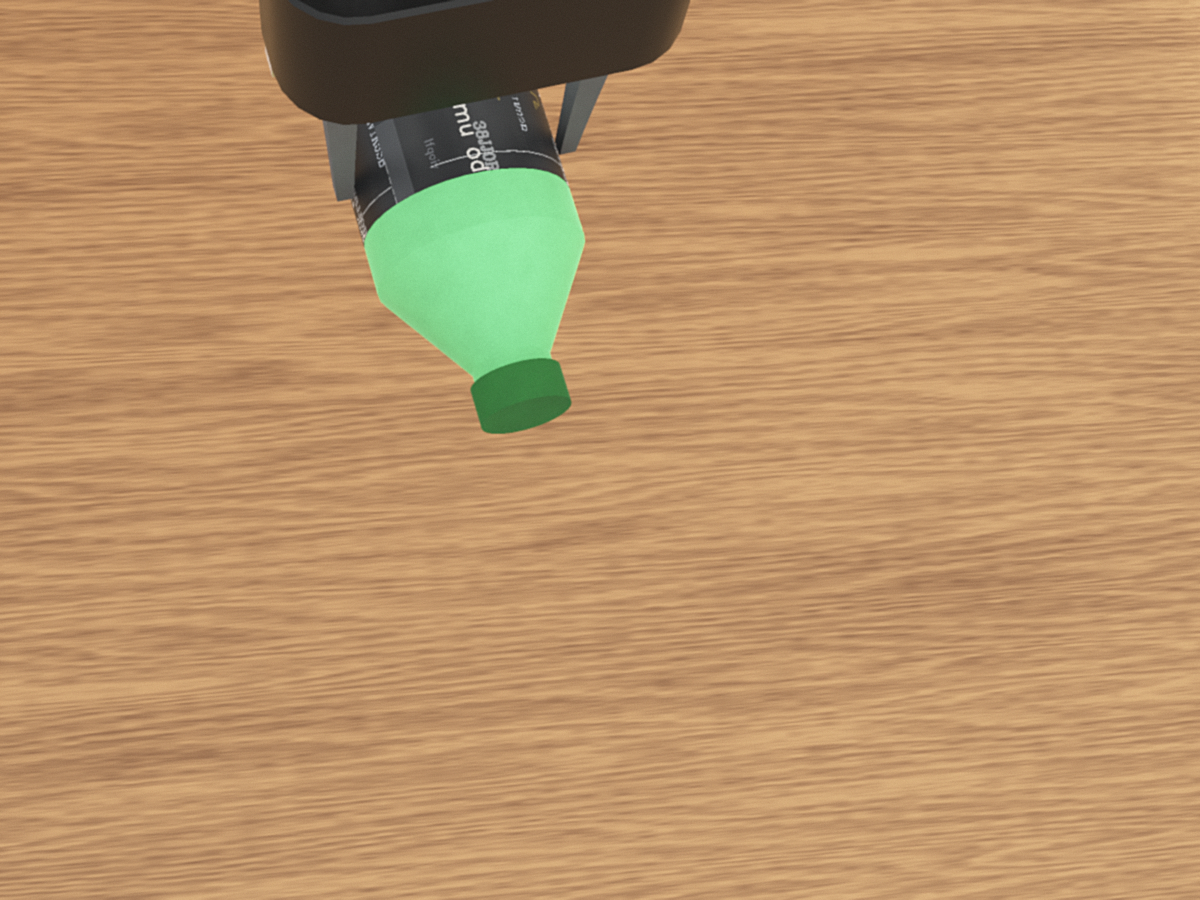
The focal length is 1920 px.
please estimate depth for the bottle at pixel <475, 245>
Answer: roughly 0.60 m
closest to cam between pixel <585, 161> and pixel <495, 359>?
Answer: pixel <495, 359>
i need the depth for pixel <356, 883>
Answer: roughly 1.34 m
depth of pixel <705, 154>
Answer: roughly 1.56 m
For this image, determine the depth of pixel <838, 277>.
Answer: roughly 1.54 m
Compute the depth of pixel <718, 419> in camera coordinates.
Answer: roughly 1.49 m
